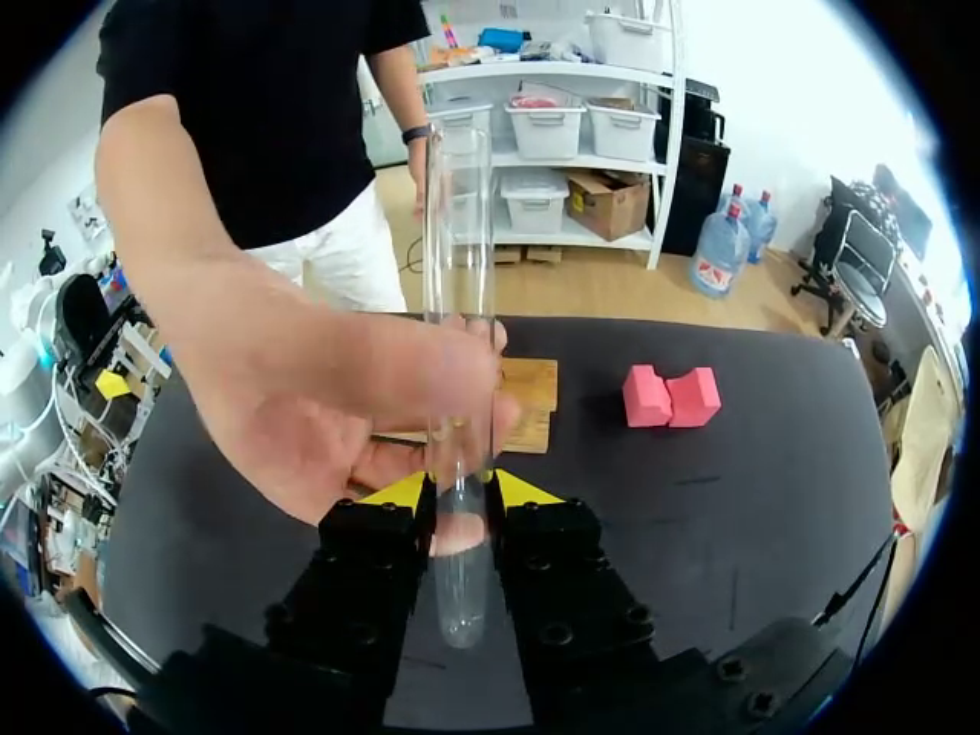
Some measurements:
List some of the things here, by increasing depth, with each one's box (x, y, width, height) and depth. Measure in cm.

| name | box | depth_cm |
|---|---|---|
| wooden block | [501, 358, 56, 54] | 20.3 |
| pink block | [666, 368, 55, 59] | 22.9 |
| pink block | [623, 364, 49, 63] | 23.6 |
| white plastic storage bin | [586, 100, 74, 62] | 94.3 |
| white plastic storage bin | [505, 104, 80, 55] | 99.0 |
| white plastic storage bin | [427, 96, 66, 51] | 101.6 |
| large plastic water bottle | [691, 204, 59, 93] | 111.3 |
| white metal shelf | [492, 136, 176, 40] | 116.3 |
| cardboard box | [567, 170, 84, 70] | 122.1 |
| white plastic storage bin | [501, 168, 69, 66] | 131.3 |
| white metal shelf | [493, 201, 159, 50] | 143.6 |
| wooden block | [527, 245, 35, 18] | 156.4 |
| wooden block | [493, 245, 29, 20] | 160.6 |

